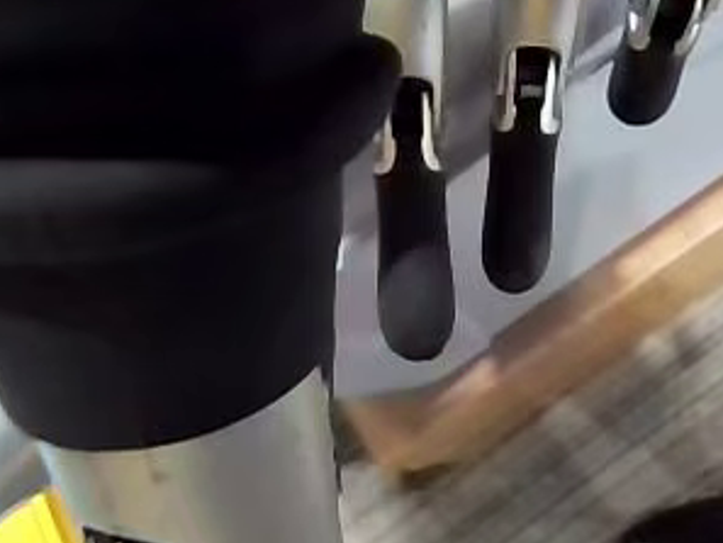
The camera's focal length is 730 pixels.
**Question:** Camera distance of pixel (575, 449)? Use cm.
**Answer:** 58.1 cm

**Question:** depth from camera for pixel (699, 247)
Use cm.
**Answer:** 42.3 cm

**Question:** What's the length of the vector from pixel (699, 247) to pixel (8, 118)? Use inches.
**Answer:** 17.1 in

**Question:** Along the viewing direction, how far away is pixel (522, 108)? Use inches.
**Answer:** 5.1 in

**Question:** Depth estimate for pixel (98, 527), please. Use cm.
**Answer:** 7.7 cm

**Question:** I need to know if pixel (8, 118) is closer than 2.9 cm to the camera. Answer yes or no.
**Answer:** no

